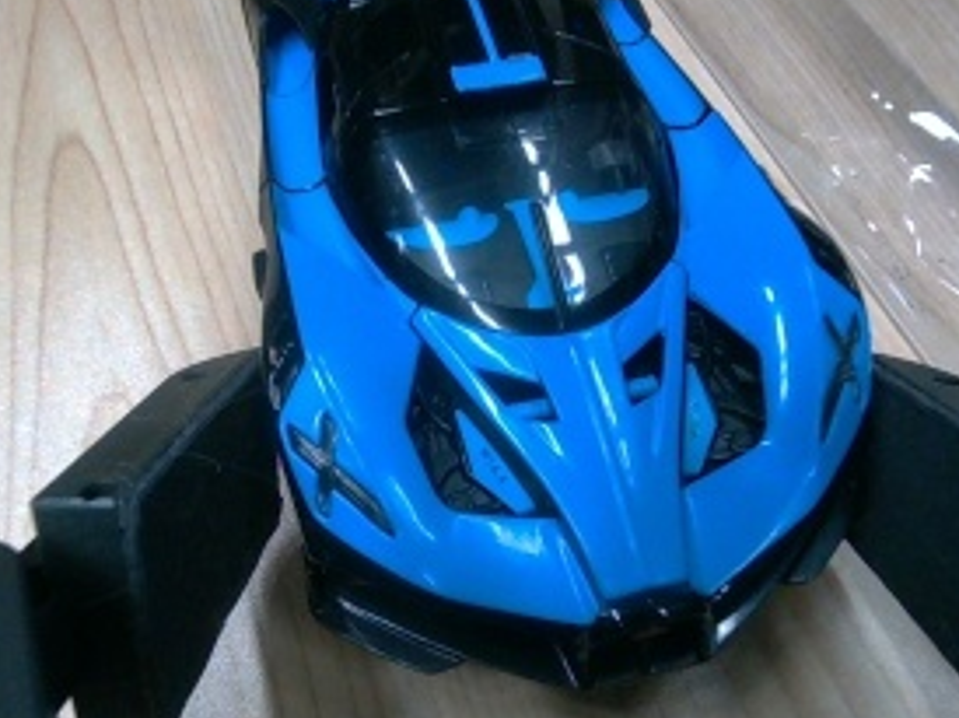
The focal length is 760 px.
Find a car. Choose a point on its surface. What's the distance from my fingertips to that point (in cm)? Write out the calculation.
Where the fingertips would meet: pixel (538, 408), depth ≈ 11.2 cm
Car: pixel (568, 327), depth ≈ 7.4 cm
Forward = object depth - fingertip depth = 7.4 - 11.2 = -3.8 cm
Right of the fingertips ≈ 0.0 cm
Down from the fingertips ≈ -1.0 cm
Distance = √(forward² + right² + down²) = √((-3.8)² + 0.0² + (-1.0)²) = 3.9 cm
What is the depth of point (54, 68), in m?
0.154
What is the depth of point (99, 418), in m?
0.116
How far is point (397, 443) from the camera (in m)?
0.072
